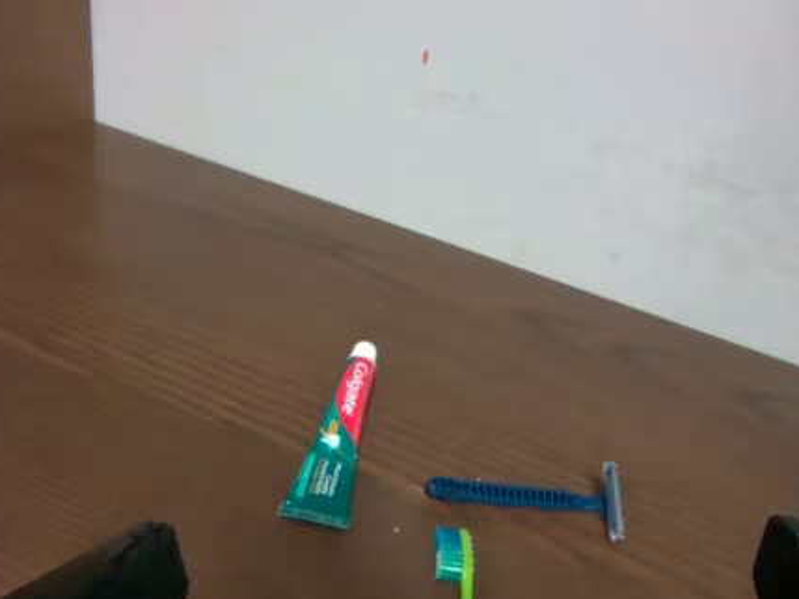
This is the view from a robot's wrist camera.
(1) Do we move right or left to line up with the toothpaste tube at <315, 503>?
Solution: Left.
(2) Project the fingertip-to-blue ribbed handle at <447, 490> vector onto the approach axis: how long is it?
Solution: Roughly 19.0 cm.
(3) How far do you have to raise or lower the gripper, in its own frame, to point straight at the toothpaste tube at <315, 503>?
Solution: 13.1 cm down.
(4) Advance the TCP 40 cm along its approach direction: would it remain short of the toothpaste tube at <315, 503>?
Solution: No.
